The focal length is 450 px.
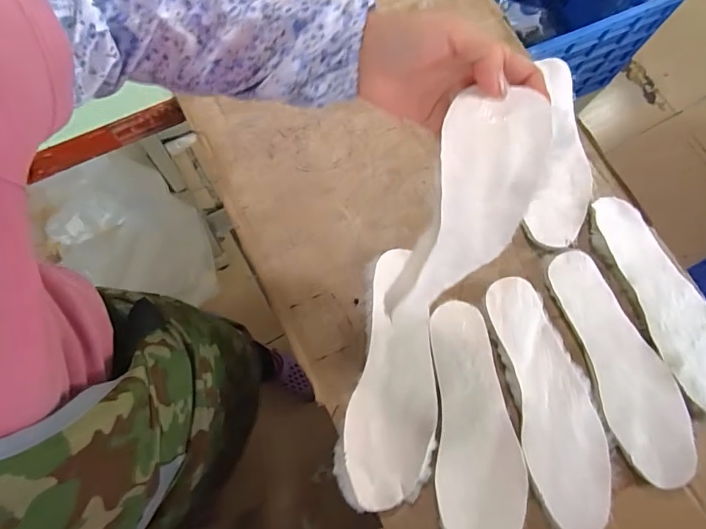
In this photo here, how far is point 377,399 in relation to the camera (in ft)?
1.59

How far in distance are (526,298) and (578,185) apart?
173 millimetres

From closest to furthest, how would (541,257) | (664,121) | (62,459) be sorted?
(62,459) < (541,257) < (664,121)

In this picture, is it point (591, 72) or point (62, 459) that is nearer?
point (62, 459)

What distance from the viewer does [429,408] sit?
1.568 feet

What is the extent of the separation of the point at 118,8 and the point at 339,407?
39.9cm

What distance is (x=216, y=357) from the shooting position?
21.50 inches

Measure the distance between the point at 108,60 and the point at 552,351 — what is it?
49.4 centimetres

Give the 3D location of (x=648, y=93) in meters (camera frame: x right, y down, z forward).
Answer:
(1.003, -0.579, 1.481)

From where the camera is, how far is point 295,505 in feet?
3.61

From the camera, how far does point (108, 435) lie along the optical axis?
257 mm

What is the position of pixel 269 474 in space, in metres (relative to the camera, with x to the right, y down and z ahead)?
(-0.206, 0.529, 1.166)

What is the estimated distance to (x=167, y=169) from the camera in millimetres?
1225

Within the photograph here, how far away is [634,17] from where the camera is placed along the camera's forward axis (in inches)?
43.82

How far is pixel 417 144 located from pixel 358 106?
9.3 centimetres

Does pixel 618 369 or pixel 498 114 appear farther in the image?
pixel 618 369

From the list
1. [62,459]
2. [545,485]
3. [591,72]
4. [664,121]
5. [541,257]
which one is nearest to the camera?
[62,459]

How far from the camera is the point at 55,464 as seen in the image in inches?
8.69

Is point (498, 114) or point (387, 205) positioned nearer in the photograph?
point (498, 114)

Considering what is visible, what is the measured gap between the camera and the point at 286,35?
28.8cm

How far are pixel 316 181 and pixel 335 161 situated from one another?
0.04 meters

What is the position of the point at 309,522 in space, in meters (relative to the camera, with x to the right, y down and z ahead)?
(-0.097, 0.597, 1.069)

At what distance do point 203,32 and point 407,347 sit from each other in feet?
1.16
